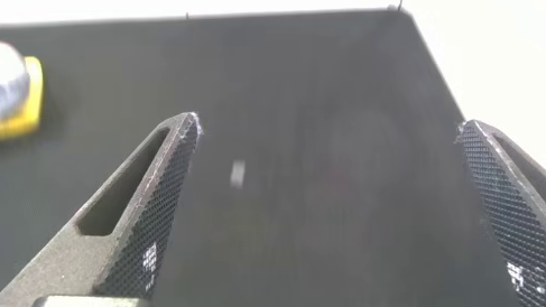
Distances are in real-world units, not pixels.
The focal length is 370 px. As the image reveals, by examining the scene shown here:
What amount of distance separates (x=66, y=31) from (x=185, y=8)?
8.98 inches

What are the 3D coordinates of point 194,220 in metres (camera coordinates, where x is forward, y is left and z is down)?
(0.383, 0.080, 0.069)

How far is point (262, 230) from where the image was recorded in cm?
36.7

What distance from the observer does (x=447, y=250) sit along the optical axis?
33.4 cm

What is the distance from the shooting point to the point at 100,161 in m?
0.452

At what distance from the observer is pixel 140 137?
0.473 m

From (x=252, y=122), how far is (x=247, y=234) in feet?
0.532

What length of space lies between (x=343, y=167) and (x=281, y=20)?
15.24 inches

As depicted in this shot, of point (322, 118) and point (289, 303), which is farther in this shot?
point (322, 118)

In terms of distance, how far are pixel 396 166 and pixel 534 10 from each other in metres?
0.210

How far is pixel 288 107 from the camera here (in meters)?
0.495

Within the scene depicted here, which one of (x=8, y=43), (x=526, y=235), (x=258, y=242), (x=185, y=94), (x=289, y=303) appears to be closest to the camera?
(x=526, y=235)

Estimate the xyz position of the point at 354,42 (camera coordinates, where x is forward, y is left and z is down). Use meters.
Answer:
(0.609, -0.140, -0.191)

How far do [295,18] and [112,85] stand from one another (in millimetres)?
348

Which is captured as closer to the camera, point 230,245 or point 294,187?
point 230,245

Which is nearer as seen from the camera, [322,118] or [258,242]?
[258,242]

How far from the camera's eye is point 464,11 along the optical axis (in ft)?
1.562

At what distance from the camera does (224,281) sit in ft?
1.098

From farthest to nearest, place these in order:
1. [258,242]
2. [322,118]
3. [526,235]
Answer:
1. [322,118]
2. [258,242]
3. [526,235]

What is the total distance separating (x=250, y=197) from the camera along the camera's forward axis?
15.59 inches

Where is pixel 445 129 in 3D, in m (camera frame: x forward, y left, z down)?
(0.444, -0.218, -0.030)

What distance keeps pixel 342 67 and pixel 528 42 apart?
0.254 m

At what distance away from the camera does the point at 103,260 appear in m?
0.078
